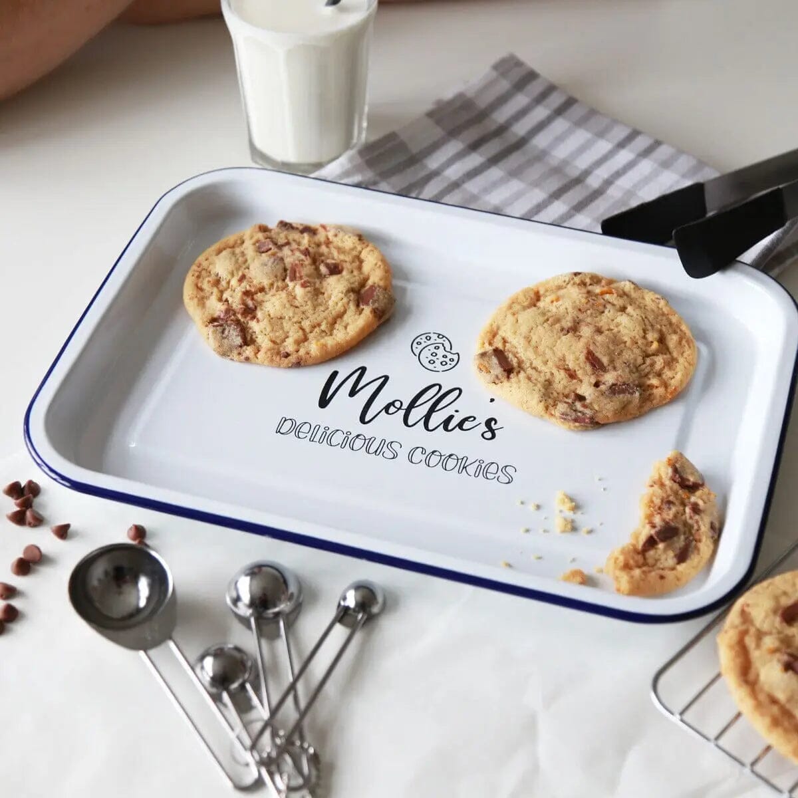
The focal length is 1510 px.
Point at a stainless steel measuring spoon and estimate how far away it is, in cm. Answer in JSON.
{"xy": [145, 625], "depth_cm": 54.6}
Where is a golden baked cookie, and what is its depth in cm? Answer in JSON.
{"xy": [585, 351], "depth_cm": 62.1}
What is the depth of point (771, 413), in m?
0.588
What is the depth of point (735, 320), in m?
0.645
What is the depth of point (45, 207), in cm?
72.6
